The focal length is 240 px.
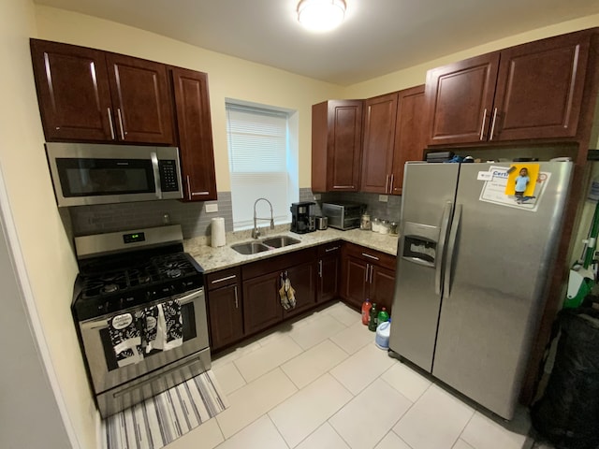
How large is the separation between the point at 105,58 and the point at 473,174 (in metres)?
2.40

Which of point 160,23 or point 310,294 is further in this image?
point 310,294

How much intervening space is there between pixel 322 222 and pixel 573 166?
2.12 metres

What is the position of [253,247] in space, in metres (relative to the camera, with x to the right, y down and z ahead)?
(-0.50, 0.25, 2.62)

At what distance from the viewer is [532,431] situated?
4.95 ft

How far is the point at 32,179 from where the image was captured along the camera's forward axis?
108 cm

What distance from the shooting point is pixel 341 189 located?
294cm

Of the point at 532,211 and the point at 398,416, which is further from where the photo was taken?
the point at 398,416

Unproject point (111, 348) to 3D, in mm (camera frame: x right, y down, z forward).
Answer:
(-1164, 769, 1504)

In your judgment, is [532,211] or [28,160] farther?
[532,211]

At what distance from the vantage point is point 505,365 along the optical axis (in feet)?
4.85

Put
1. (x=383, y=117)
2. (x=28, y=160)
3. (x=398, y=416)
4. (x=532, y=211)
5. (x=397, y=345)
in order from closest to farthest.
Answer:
1. (x=28, y=160)
2. (x=532, y=211)
3. (x=398, y=416)
4. (x=397, y=345)
5. (x=383, y=117)

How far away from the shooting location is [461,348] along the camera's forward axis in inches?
65.2

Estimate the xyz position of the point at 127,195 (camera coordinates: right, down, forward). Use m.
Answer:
(-1.18, -0.20, 1.66)

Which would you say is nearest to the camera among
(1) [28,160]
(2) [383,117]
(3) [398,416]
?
(1) [28,160]

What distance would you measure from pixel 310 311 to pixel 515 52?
2.70 metres

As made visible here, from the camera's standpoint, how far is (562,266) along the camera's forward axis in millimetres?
1450

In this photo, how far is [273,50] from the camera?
220cm

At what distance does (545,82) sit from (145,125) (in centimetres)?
256

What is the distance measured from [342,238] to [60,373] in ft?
7.61

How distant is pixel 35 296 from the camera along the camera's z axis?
85 centimetres

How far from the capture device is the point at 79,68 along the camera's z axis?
1.46 metres

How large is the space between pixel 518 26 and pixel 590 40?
0.67 metres
